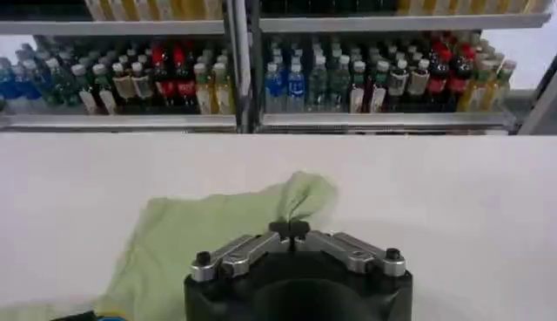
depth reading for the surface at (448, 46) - 40 inches
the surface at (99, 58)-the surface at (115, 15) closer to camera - the surface at (115, 15)
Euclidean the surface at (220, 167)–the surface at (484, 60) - 43 inches
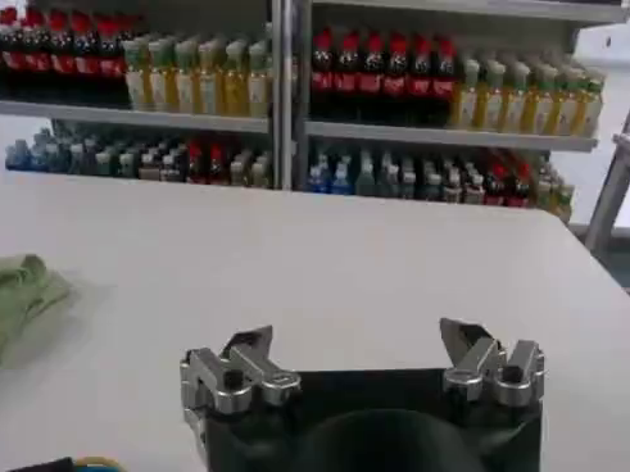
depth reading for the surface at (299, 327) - 15 inches
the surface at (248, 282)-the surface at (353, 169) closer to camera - the surface at (248, 282)
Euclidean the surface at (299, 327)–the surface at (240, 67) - 43 inches
